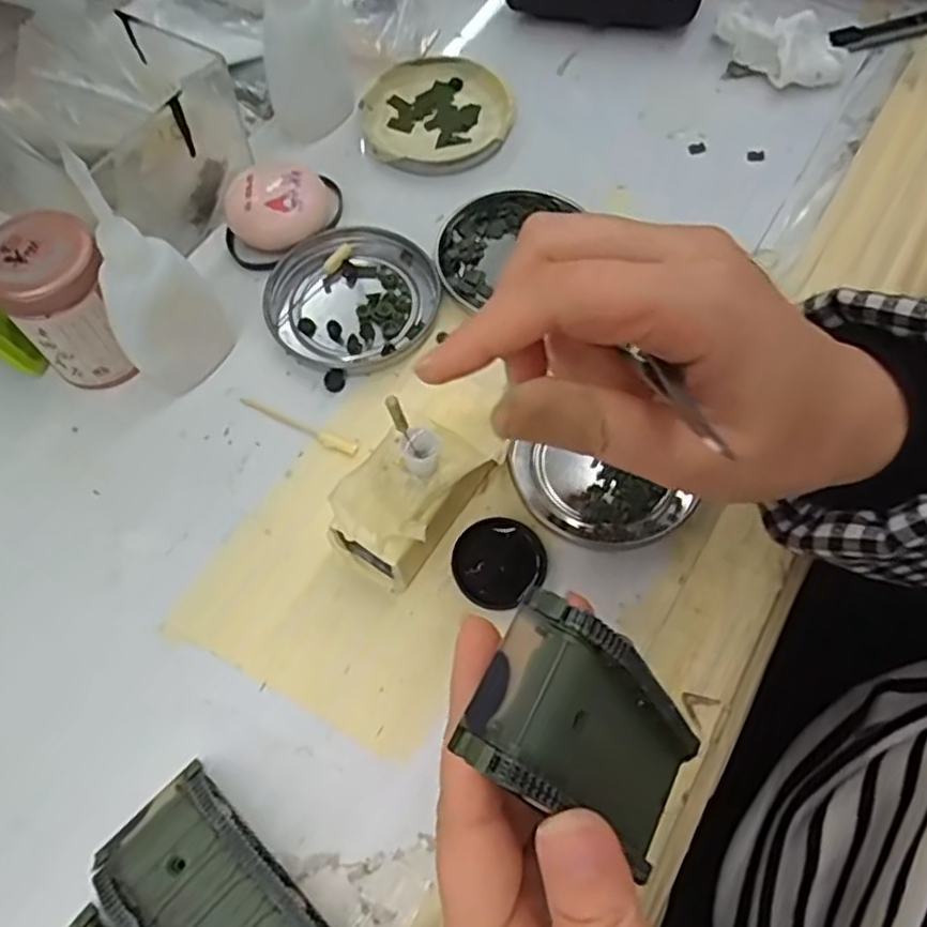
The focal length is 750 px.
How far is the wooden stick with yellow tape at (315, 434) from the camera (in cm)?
32.3
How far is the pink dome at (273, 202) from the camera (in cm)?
36.4
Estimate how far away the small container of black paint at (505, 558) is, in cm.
29.3
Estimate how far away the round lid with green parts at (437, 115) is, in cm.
40.2
